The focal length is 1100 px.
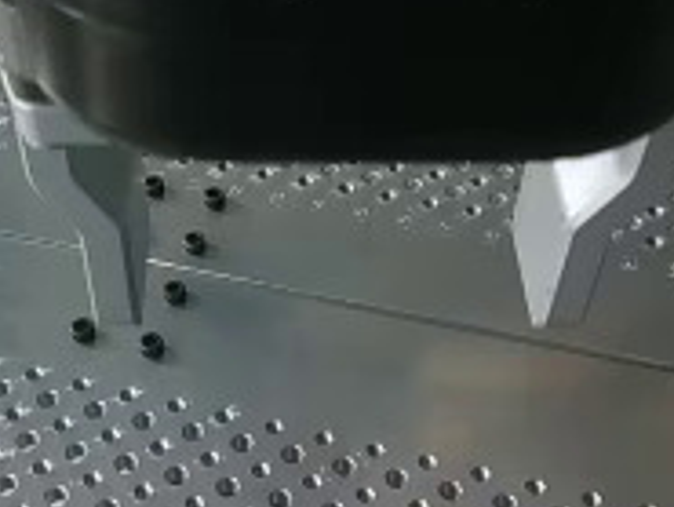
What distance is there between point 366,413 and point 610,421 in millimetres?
95

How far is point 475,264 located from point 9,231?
21.0cm

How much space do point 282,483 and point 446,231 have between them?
152 millimetres

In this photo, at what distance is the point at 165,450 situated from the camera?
420 mm

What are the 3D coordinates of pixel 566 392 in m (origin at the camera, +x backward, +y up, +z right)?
(-0.448, -0.055, 0.091)

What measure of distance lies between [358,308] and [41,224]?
150 mm

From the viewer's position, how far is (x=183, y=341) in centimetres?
45.6

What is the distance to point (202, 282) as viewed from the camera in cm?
47.8

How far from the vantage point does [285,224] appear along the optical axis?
1.655ft

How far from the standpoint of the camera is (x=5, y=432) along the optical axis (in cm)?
41.9

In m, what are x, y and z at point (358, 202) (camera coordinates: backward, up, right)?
(-0.517, 0.024, 0.010)

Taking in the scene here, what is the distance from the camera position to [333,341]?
1.510 feet

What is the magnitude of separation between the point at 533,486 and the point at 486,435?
0.026 m

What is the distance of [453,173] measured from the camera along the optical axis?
534mm

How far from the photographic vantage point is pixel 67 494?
0.403 m

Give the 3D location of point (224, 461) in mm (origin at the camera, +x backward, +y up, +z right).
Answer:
(-416, -78, -43)

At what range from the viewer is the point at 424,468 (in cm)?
42.3

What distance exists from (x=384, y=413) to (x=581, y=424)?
0.249 feet
